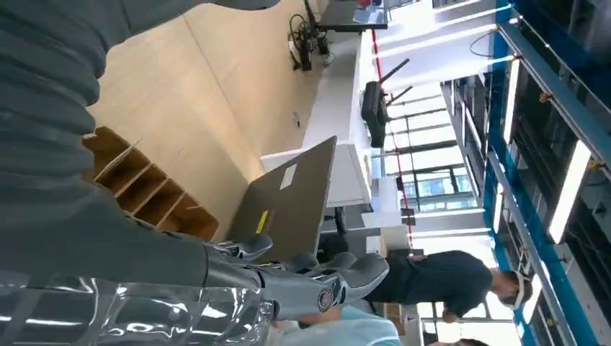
Q1. Estimate the true distance between the spot at pixel [112, 112] and the spot at pixel [473, 264]. Report lengths in cm. Roughly is fine.
A1. 230 cm

Q2. Can you tell how far the spot at pixel [154, 97] is from the camera, in cm? Roughly is fine.
A2. 49 cm

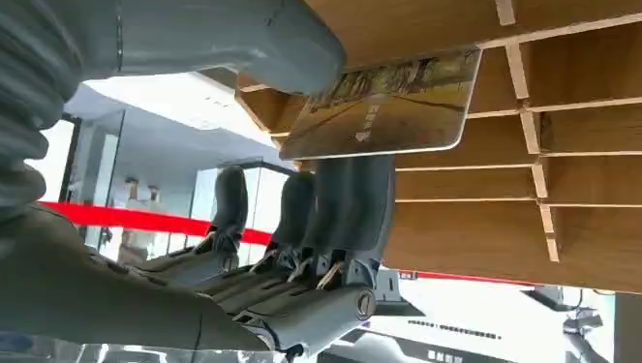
Q3. Estimate the true distance between the spot at pixel [141, 85] and the spot at pixel [512, 52]. Report lengths in cm. Roughly is fine.
A3. 24 cm

Q4. Can you tell how far the spot at pixel [254, 187] is from the camera, in cm? Roughly is fine.
A4. 376 cm

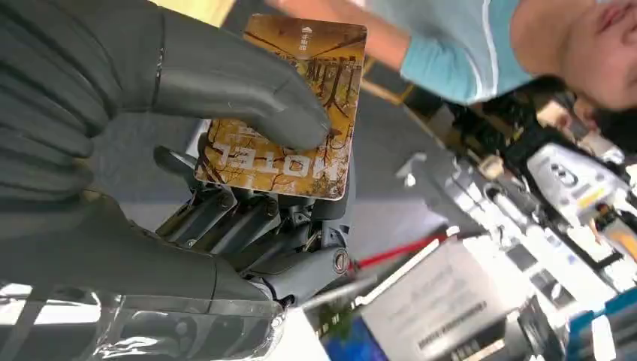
Q5. Estimate the true distance between the spot at pixel [485, 55] and the spot at pixel [462, 81]. Report lengths in cm. Roughly is fine.
A5. 6 cm

Q6. Can you tell how far the spot at pixel [505, 24] is from the camera, in cm? Roughly is fine.
A6. 56 cm

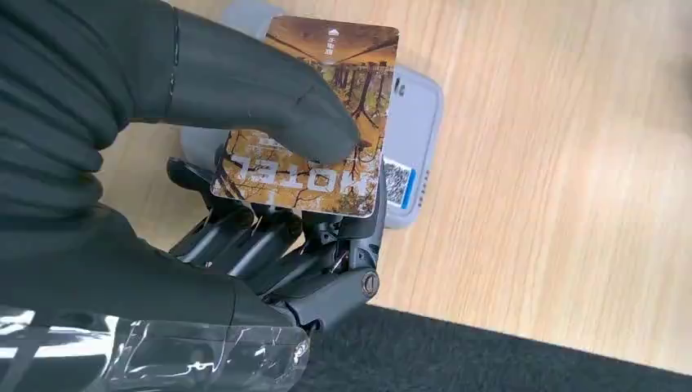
Q7. Estimate the true distance between the spot at pixel [493, 318] and the spot at pixel [528, 293]. Report lengths in cm. Roughly is fine.
A7. 3 cm

Q8. Can you tell how far the spot at pixel [528, 293] is from the camera, in cm? Roughly is fine.
A8. 26 cm

